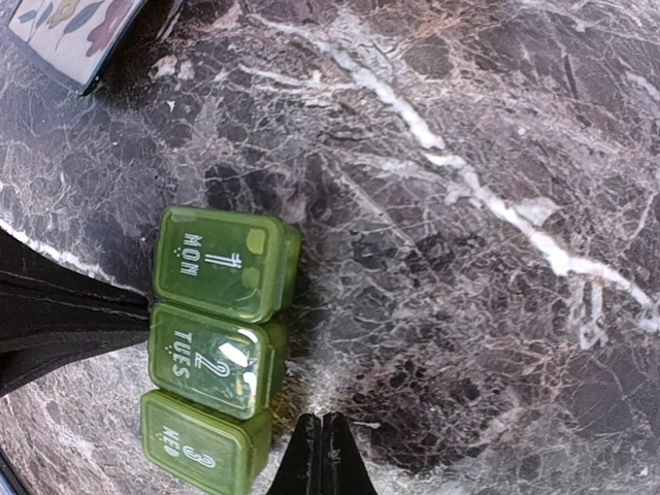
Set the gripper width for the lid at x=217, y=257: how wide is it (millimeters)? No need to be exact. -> 28 mm.
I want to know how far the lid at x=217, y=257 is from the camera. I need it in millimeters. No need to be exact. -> 92 mm.
